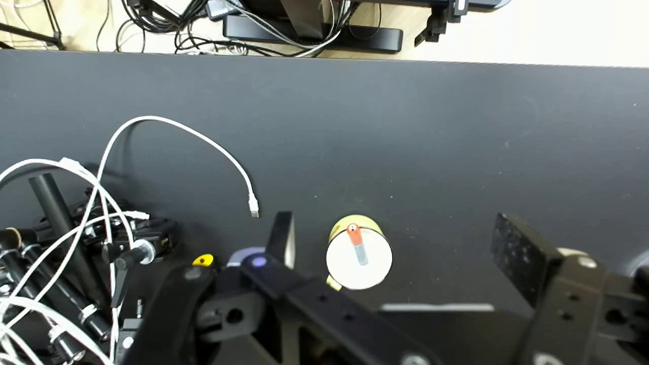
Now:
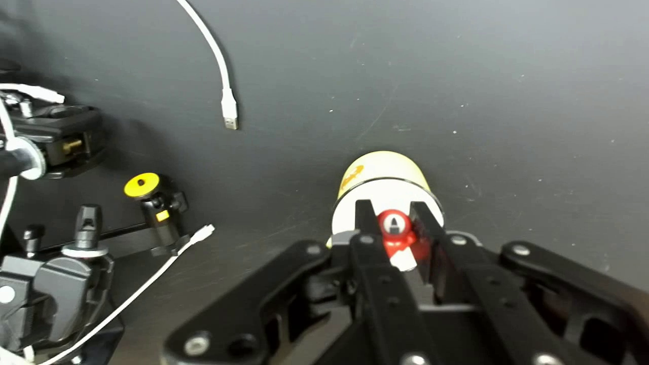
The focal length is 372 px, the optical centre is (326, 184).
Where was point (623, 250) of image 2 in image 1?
hidden
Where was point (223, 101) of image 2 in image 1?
[249, 201]
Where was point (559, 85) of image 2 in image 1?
[441, 161]
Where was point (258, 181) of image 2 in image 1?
hidden
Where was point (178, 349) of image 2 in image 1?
on the gripper
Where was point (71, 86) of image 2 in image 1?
[153, 208]
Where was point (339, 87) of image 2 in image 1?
[318, 182]
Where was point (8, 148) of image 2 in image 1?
[132, 247]
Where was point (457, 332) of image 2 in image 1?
on the gripper
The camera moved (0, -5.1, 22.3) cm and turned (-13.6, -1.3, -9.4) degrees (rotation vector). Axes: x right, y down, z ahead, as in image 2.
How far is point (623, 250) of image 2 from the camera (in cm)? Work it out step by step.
Same point in image 1: hidden, so can't triangulate
Depth ≈ 39.4 cm
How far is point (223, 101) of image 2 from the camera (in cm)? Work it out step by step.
Same point in image 1: (249, 201)
Lens distortion: small
Without the rotation = (249, 201) rotated by (13.6, 1.3, 9.4) degrees = (262, 100)
Shift in x = 262 − 223 = 39 px
Pixels from centre = 262 − 326 = -64 px
Depth = (focal length × move right − pixels from centre × move ahead) / shift = (372 × 0 − (-64) × 22.3) / 39 = (0 − (-1427.2)) / 39 = 1427.2 / 39 = 36.6 cm
